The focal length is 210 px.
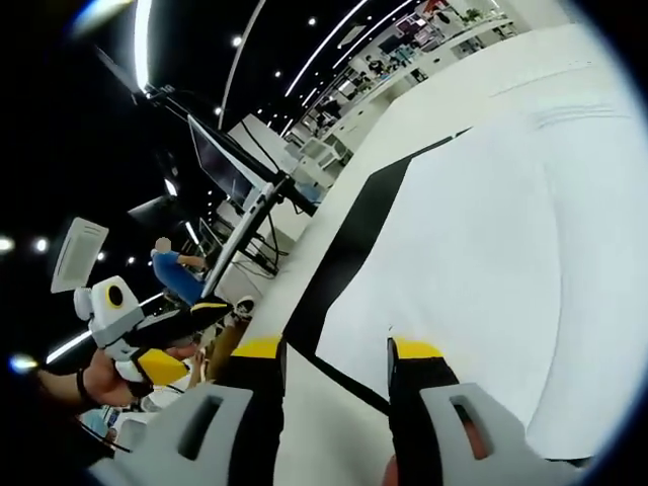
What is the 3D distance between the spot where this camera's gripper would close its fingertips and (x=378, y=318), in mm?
49

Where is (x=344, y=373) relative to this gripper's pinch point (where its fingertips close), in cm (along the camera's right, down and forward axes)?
(0.6, 3.7, 2.3)

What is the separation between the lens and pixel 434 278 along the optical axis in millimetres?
139

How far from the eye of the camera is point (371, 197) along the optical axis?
32.5 centimetres

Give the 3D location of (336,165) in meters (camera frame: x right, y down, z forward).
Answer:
(0.078, -1.286, 3.171)

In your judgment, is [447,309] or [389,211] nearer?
[447,309]

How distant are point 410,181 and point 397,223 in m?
0.073

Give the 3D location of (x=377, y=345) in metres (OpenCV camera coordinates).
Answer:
(0.033, 0.072, 0.144)

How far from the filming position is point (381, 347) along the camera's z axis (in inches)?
5.48

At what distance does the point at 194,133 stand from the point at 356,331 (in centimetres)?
51.5

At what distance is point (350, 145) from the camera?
261.3 centimetres

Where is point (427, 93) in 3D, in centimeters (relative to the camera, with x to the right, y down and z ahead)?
(29.4, -47.2, 48.0)

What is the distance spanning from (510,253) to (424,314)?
69 mm

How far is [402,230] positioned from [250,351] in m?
0.178

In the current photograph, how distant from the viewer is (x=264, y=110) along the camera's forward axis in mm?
4426

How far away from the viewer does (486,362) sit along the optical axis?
0.074 metres

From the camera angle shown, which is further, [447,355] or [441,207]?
[441,207]

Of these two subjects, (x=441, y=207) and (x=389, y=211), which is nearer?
(x=441, y=207)

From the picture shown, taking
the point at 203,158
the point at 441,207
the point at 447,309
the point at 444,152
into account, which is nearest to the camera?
the point at 447,309

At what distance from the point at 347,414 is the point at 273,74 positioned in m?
5.343

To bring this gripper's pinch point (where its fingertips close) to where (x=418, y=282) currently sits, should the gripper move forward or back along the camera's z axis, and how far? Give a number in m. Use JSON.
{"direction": "forward", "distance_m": 0.024}

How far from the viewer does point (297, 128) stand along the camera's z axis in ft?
15.732

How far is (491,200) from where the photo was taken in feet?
0.424

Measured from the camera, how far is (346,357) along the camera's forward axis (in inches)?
6.21

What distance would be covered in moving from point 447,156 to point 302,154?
3.366m

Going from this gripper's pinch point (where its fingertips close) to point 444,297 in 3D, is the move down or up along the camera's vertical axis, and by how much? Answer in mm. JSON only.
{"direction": "up", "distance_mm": 30}

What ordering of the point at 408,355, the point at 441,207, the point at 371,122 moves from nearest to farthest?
1. the point at 408,355
2. the point at 441,207
3. the point at 371,122
